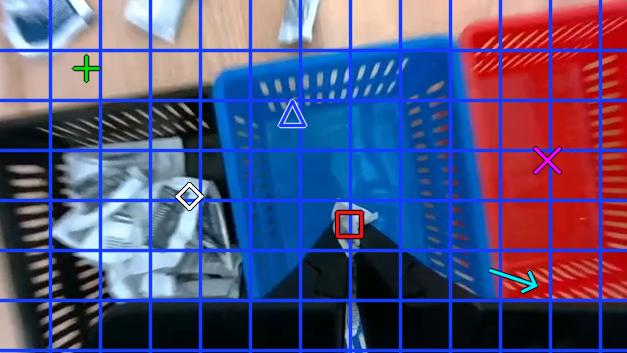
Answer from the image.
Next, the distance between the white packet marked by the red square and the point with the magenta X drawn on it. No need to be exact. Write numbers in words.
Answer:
One hundred seventy-two millimetres.
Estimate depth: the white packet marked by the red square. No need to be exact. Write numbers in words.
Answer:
Ninety-eight millimetres.
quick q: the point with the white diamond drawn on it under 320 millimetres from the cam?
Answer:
Yes.
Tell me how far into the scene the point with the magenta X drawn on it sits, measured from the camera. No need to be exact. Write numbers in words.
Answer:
One hundred ninety-nine millimetres.
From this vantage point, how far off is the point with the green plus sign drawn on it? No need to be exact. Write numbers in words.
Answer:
One hundred ninety-four millimetres.
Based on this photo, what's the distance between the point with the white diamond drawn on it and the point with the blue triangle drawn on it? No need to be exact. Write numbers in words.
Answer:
Seventy-five millimetres.
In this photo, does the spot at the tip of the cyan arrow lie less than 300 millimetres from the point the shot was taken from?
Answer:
Yes.
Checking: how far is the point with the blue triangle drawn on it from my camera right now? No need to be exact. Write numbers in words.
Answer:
One hundred ninety-one millimetres.
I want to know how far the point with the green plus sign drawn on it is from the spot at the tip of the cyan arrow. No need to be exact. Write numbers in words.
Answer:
Two hundred ninety-eight millimetres.
